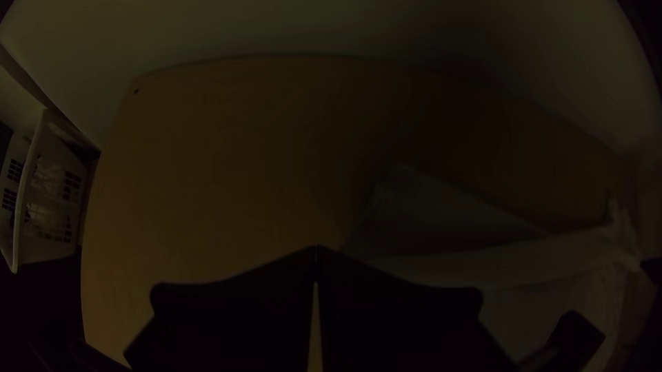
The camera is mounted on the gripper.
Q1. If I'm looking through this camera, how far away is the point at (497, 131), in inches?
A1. ~7.3 in

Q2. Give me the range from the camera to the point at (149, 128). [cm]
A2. ~19.4 cm

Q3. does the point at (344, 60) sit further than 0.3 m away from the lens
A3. Nope

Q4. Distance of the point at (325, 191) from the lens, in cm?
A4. ~17.1 cm

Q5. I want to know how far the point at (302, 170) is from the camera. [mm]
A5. ~177 mm

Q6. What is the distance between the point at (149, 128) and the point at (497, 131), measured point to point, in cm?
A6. ~35.5 cm

